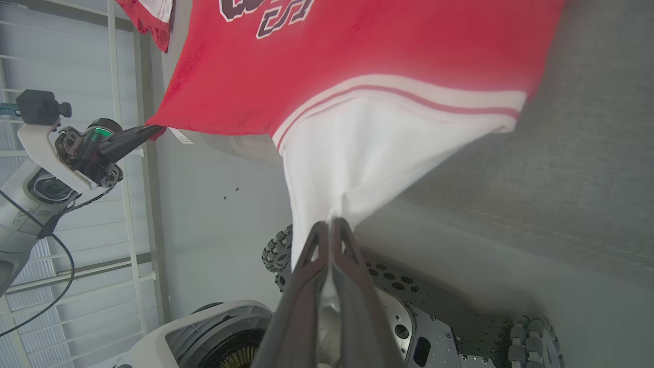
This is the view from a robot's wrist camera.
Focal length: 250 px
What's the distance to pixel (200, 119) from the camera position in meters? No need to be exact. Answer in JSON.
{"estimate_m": 0.26}
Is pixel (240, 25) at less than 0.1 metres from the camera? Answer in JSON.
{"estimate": false}
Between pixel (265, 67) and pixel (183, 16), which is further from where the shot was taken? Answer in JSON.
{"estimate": "pixel (183, 16)"}
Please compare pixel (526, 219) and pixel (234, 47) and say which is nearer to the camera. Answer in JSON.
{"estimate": "pixel (526, 219)"}
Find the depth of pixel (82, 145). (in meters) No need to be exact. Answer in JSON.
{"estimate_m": 0.32}
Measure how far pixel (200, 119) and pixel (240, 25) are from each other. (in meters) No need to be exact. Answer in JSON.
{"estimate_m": 0.10}
